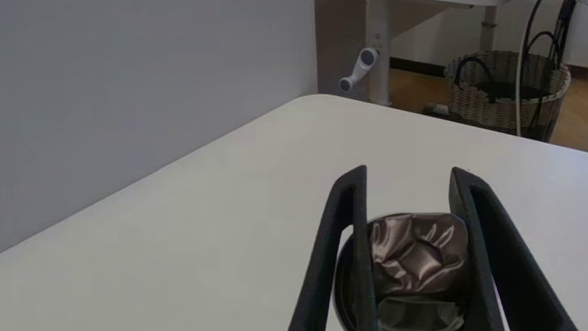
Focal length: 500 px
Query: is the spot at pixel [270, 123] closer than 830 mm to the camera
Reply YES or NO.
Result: YES
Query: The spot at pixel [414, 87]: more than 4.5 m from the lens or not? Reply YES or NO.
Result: NO
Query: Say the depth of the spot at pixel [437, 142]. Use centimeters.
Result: 41.2 cm
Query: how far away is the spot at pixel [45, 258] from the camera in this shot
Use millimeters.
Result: 314 mm
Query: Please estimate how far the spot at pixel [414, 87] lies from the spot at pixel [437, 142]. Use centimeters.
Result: 196.3 cm
